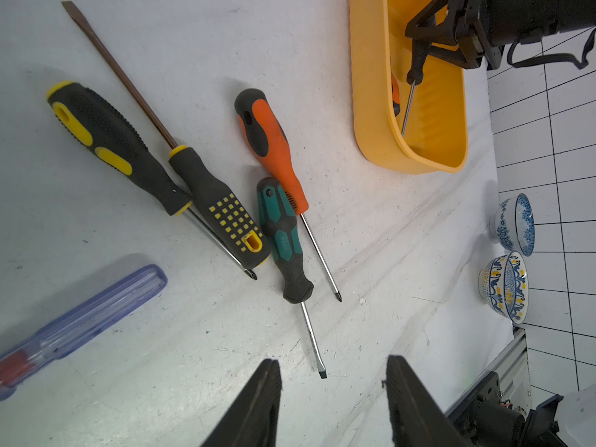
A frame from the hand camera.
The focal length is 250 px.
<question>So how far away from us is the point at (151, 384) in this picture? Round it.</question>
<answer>Approximately 17 cm</answer>
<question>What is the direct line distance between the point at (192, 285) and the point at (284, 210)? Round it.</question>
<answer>Approximately 8 cm</answer>
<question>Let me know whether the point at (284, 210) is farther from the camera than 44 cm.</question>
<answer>No</answer>
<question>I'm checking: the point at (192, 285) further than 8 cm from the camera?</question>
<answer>Yes</answer>
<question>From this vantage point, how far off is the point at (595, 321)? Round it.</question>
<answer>Approximately 45 cm</answer>
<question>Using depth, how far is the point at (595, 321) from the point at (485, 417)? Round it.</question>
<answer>Approximately 35 cm</answer>
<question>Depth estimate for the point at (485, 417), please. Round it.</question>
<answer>Approximately 36 cm</answer>
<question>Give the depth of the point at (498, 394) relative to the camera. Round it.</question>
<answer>Approximately 43 cm</answer>
